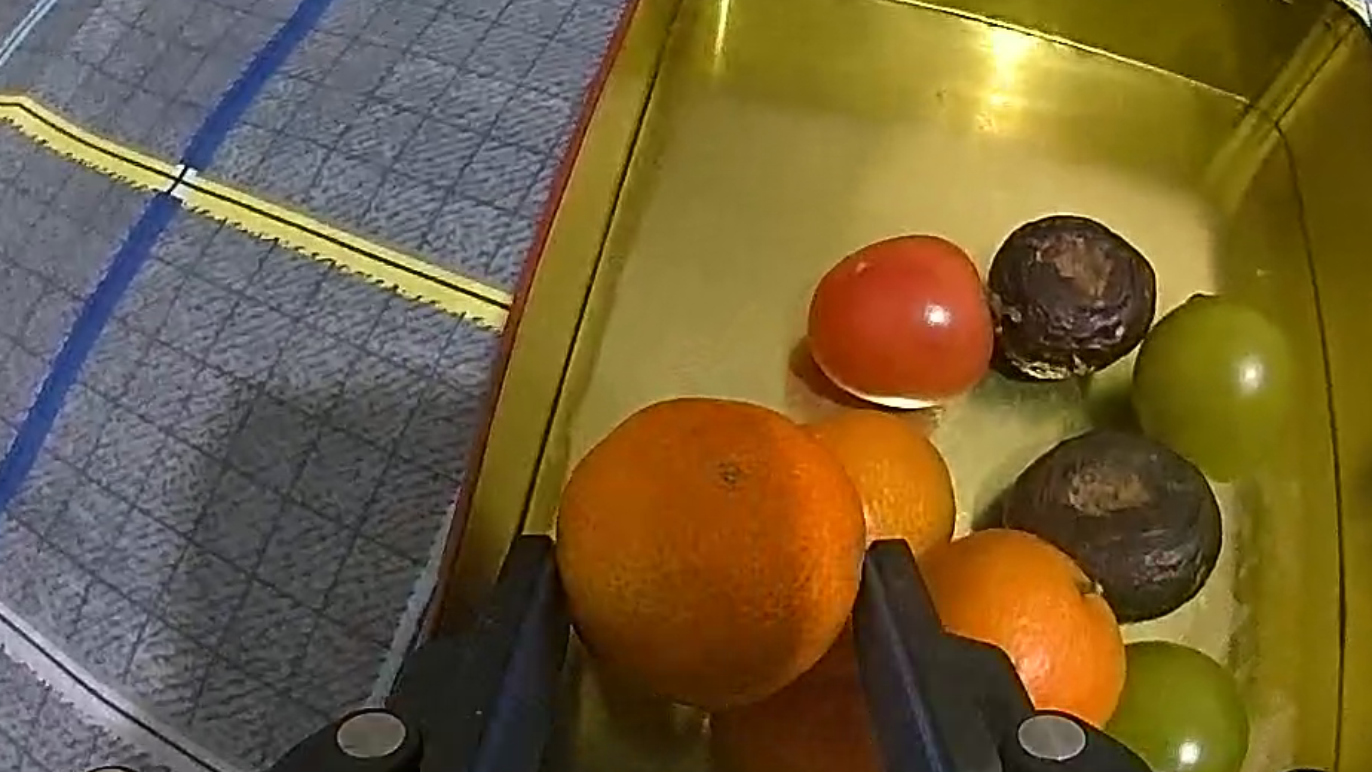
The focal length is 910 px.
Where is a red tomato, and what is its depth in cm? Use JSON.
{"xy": [896, 313], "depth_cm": 15.7}
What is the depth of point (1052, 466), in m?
0.153
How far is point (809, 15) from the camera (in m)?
0.222
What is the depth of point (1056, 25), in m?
0.221
